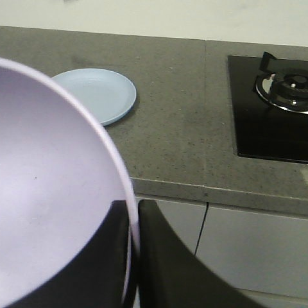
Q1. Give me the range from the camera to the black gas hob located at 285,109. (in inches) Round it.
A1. 28 inches

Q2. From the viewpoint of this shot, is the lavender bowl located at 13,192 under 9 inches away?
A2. Yes

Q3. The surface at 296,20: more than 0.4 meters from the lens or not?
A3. Yes

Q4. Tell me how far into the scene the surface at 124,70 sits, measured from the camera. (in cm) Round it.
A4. 84 centimeters

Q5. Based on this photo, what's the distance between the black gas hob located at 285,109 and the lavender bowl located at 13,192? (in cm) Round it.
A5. 67 centimeters

